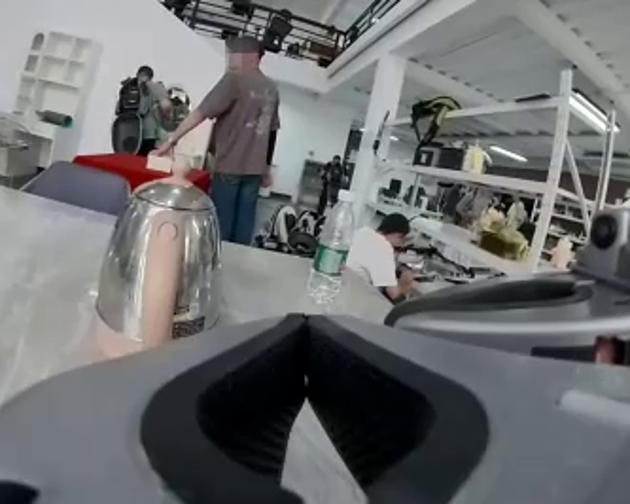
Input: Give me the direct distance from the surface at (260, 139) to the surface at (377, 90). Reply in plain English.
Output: Somewhere around 1.87 m.
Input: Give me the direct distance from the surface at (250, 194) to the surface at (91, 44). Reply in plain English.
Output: Somewhere around 3.01 m.
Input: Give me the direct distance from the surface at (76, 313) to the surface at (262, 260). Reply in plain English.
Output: Somewhere around 0.42 m.
